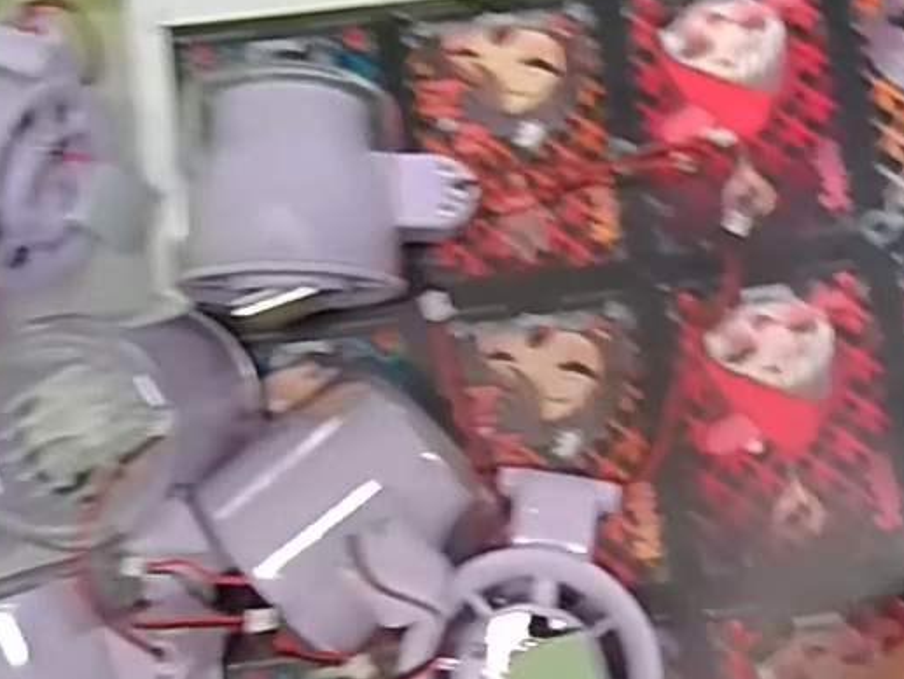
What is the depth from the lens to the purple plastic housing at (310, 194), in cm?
29.9
